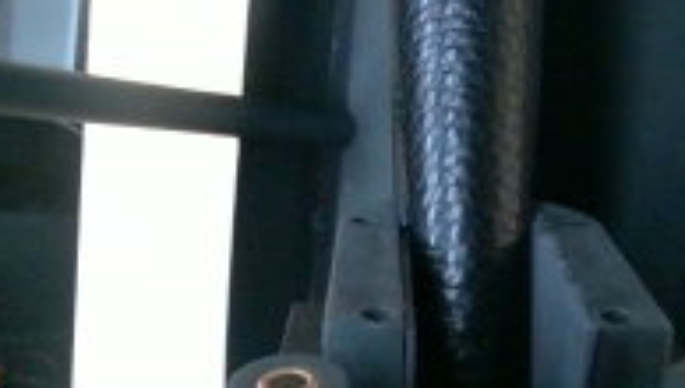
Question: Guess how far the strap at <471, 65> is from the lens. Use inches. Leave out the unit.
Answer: 3.9

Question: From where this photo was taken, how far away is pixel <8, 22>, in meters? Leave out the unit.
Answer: 1.436

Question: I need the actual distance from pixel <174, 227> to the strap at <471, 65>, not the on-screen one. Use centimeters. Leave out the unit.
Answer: 24.4

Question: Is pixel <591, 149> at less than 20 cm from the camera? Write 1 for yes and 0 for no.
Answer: 1

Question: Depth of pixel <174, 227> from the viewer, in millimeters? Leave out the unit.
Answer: 325

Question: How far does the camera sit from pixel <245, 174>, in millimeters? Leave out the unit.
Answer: 220

